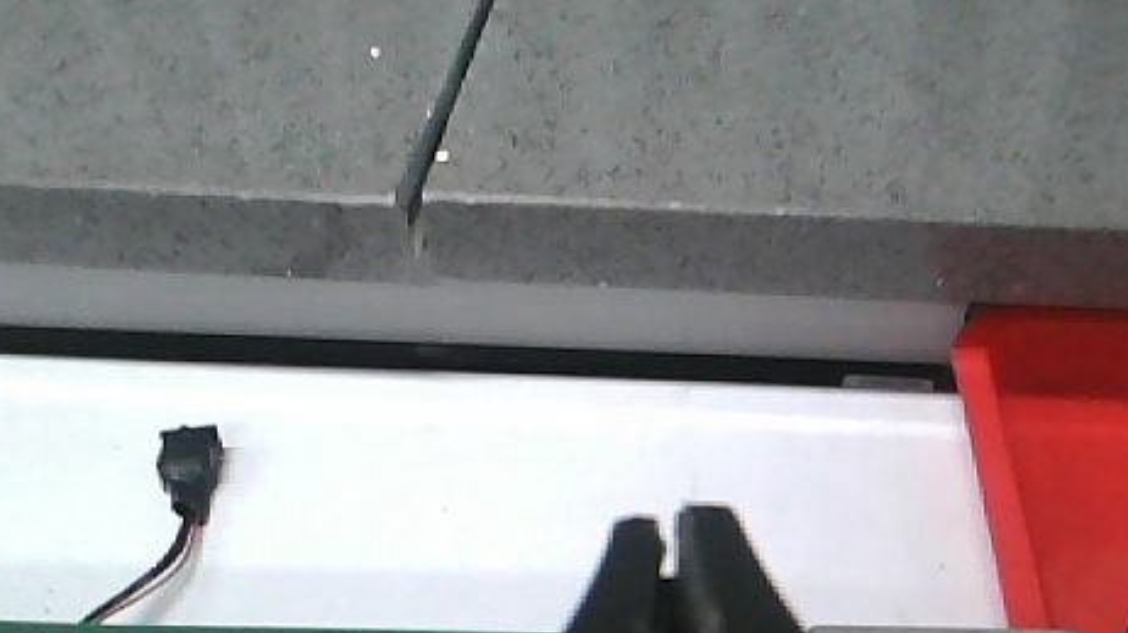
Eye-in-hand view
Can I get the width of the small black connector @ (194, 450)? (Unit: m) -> 0.023 metres.
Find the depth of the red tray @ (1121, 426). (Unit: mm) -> 484 millimetres.
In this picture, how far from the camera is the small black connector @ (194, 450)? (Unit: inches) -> 17.9 inches.
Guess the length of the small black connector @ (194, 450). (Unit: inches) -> 1.3 inches.
